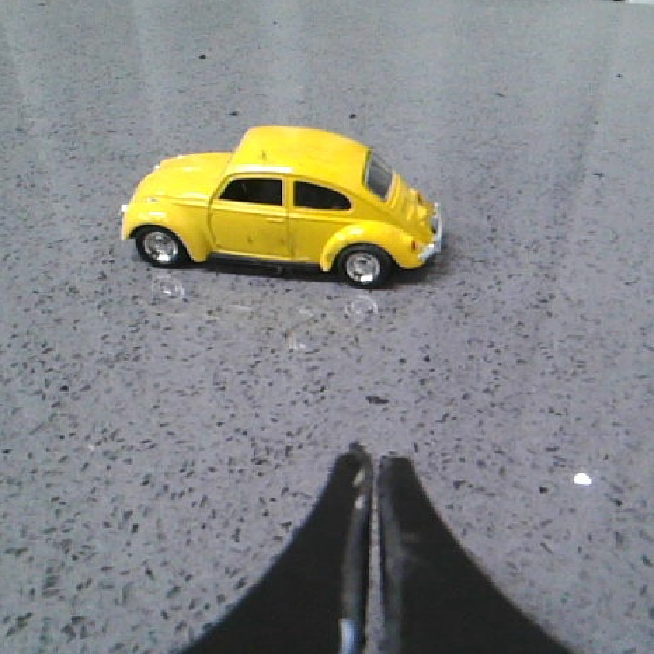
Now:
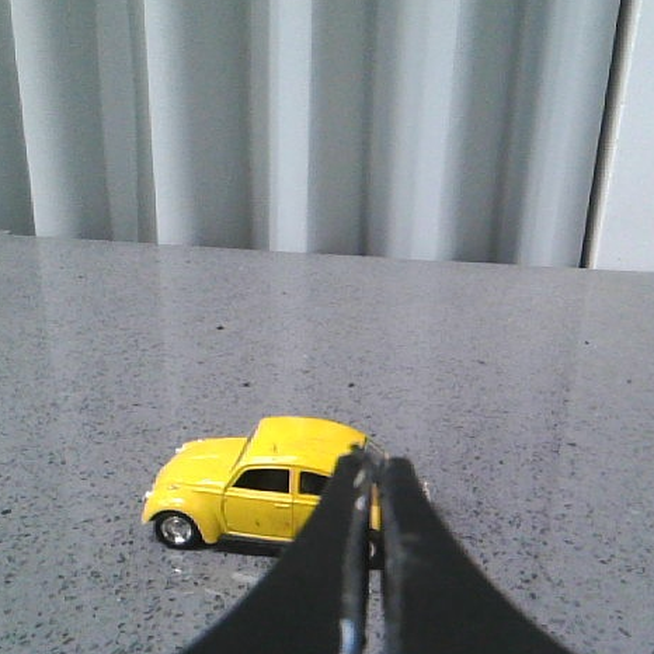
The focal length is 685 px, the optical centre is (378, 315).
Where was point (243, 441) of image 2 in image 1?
[229, 154]
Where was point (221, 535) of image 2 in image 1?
[210, 253]
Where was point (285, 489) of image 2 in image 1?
[278, 201]
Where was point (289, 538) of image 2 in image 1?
[287, 259]
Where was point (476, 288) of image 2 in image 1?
[495, 20]
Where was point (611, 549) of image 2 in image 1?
[636, 272]
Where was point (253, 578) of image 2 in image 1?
[249, 297]
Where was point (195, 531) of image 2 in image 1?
[181, 248]
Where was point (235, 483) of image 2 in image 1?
[221, 195]
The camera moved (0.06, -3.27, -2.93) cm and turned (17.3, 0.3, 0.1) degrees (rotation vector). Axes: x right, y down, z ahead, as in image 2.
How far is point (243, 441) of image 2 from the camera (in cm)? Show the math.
Same point in image 1: (229, 154)
Lens distortion: small
With the camera's turn undone = (229, 154) rotated by (-17.3, -0.3, -0.1) degrees = (229, 364)
Disparity in y = 364 − 441 = -77 px
Pixels from centre = 364 − 315 = 49 px
Depth = (focal length × move down − pixels from centre × move ahead) ÷ disparity = (685 × (-3.27) − 49 × (-2.93)) ÷ (-77) = (-2239.95 − (-143.57)) ÷ (-77) = -2096.38 ÷ (-77) = 27.2 cm
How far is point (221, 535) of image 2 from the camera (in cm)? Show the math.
Same point in image 1: (210, 253)
Lens distortion: small
With the camera's turn undone = (210, 253) rotated by (-17.3, -0.3, -0.1) degrees = (203, 463)
Disparity in y = 463 − 535 = -72 px
Pixels from centre = 463 − 315 = 148 px
Depth = (focal length × move down − pixels from centre × move ahead) ÷ disparity = (685 × (-3.27) − 148 × (-2.93)) ÷ (-72) = (-2239.95 − (-433.64)) ÷ (-72) = -1806.31 ÷ (-72) = 25.1 cm
